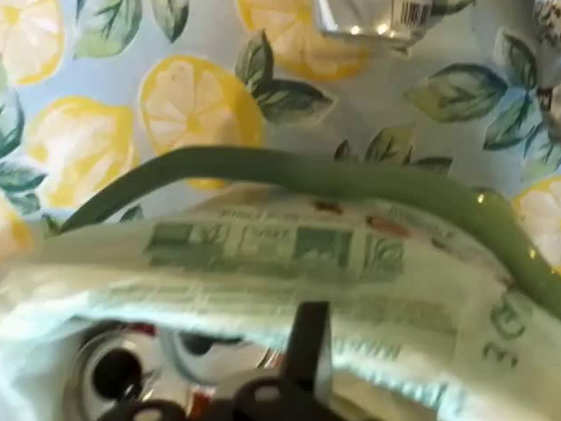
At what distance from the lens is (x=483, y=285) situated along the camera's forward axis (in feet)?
0.69

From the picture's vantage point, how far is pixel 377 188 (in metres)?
0.28

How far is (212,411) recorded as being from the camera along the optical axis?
0.12 metres

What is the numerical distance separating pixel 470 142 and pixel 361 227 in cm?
17.5

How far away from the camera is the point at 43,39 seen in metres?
0.41

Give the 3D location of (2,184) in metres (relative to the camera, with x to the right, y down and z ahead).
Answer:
(-0.173, -0.016, 0.460)

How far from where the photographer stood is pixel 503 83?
1.161 ft

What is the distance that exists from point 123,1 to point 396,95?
158mm

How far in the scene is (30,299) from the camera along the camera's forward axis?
221 mm

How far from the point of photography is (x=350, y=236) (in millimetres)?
216

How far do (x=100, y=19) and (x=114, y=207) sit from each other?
15.0cm

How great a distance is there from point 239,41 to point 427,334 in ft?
0.79

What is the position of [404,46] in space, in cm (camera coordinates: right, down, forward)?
(6.7, -8.9, 36.1)

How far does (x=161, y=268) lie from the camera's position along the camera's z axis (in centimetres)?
21.0

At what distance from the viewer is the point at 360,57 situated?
1.213ft

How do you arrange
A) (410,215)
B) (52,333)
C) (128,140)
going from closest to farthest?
1. (52,333)
2. (410,215)
3. (128,140)

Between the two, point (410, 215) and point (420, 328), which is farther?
point (410, 215)

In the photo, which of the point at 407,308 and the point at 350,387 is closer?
the point at 407,308

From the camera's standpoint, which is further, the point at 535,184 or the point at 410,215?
the point at 535,184

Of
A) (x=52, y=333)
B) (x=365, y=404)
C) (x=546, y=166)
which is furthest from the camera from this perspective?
(x=365, y=404)

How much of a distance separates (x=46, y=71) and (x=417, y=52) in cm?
21.6

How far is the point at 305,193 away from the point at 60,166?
21.5 centimetres

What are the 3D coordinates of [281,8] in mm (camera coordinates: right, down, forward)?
(2, -109, 372)
